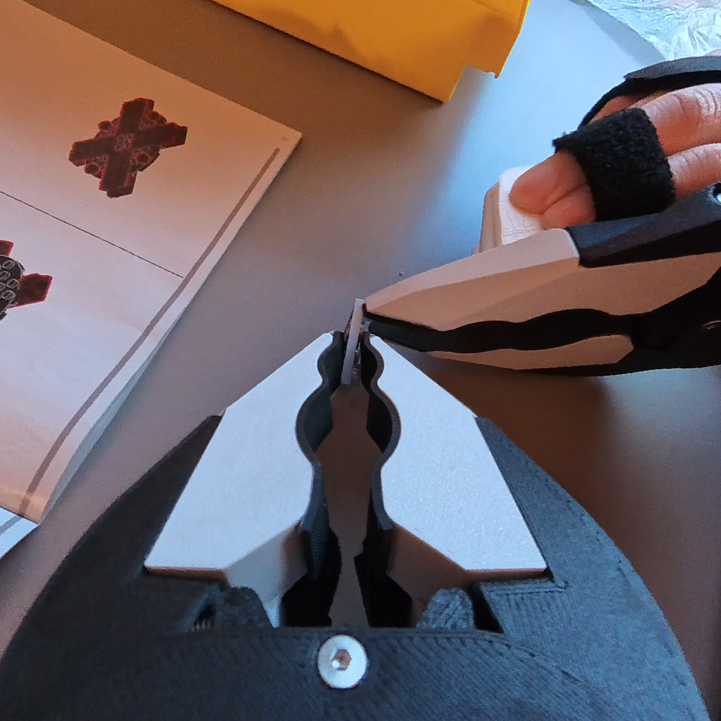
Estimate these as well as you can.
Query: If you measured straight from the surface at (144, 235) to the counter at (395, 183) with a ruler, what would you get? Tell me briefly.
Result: As the crow flies, the surface at (144, 235) to the counter at (395, 183) is 12.0 centimeters.
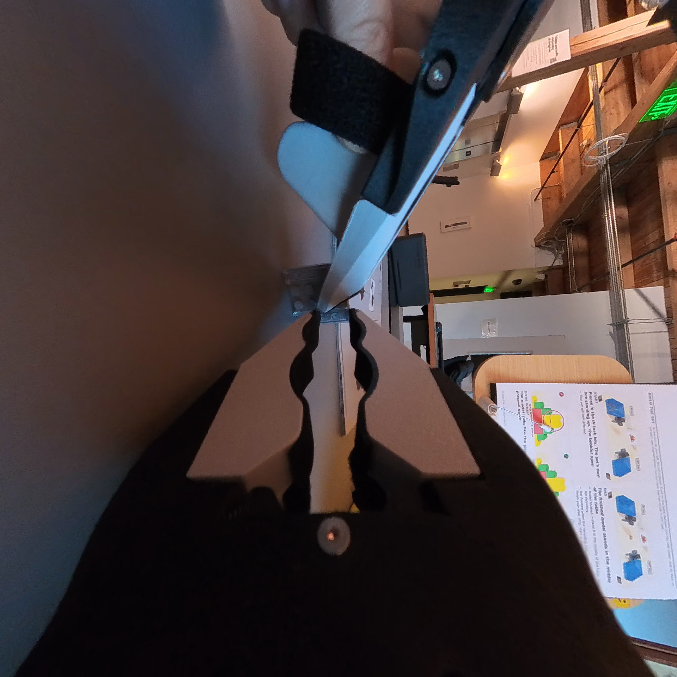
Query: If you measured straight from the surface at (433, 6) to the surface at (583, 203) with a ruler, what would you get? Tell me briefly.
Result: As the crow flies, the surface at (433, 6) to the surface at (583, 203) is 634.5 centimeters.
